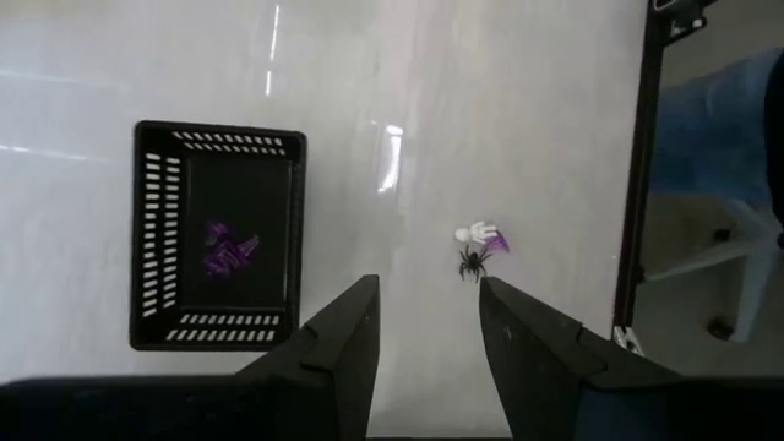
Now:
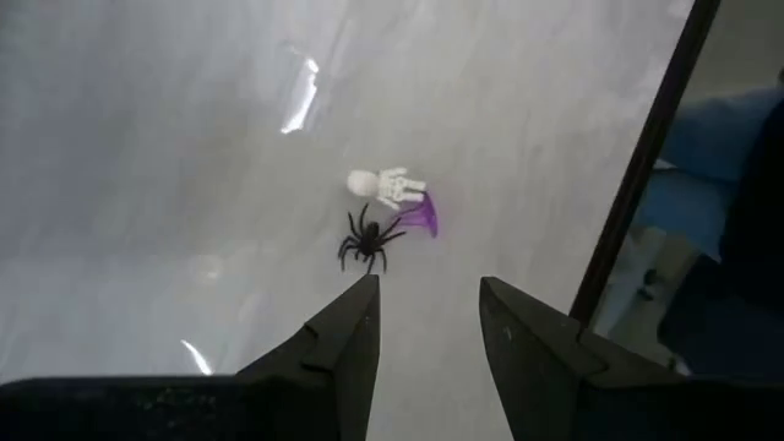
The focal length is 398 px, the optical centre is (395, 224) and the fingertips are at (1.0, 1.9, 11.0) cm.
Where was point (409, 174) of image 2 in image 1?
[486, 224]
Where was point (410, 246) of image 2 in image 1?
[497, 261]
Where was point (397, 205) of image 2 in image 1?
[484, 241]
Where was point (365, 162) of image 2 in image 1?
[461, 223]
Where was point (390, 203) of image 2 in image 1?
[480, 241]
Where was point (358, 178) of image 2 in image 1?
[460, 232]
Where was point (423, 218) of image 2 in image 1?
[500, 244]
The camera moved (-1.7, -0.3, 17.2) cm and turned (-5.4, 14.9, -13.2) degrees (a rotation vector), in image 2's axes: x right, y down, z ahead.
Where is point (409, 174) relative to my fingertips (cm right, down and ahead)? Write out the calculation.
In image 1: (486, 224)
Lens distortion: small
With the camera's turn undone = (486, 224) rotated by (5.4, -14.9, 13.2) degrees = (384, 196)
Shift in x = 384 − 409 = -25 px
Pixels from centre = 384 − 395 = -11 px
Depth = (focal length × move right − pixels from centre × move ahead) / shift = (398 × (-1.7) − (-11) × 17.2) / (-25) = (-676.6 − (-189.2)) / (-25) = -487.4 / (-25) = 19.5 cm
Right of the camera = (x − centre x) × depth / focal length = (409 − 395) × 19.5 / 398 = 0.7 cm
Down from the camera = (y − centre y) × depth / focal length = (174 − 224) × 19.5 / 398 = -2.4 cm
Offset = (right, down, depth) − fingertips = (0.7, -2.4, 19.5) − (1.0, 1.9, 11.0) = (-0.3, -4.3, 8.5) cm
Between the fingers? no
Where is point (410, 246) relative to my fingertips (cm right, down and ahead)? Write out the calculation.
In image 1: (497, 261)
Lens distortion: small
With the camera's turn undone = (497, 261) rotated by (5.4, -14.9, 13.2) degrees = (385, 233)
Shift in x = 385 − 410 = -25 px
Pixels from centre = 385 − 395 = -10 px
Depth = (focal length × move right − pixels from centre × move ahead) / shift = (398 × (-1.7) − (-10) × 17.2) / (-25) = (-676.6 − (-172)) / (-25) = -504.6 / (-25) = 20.2 cm
Right of the camera = (x − centre x) × depth / focal length = (410 − 395) × 20.2 / 398 = 0.8 cm
Down from the camera = (y − centre y) × depth / focal length = (246 − 224) × 20.2 / 398 = 1.1 cm
Offset = (right, down, depth) − fingertips = (0.8, 1.1, 20.2) − (1.0, 1.9, 11.0) = (-0.2, -0.8, 9.2) cm
Between the fingers? no
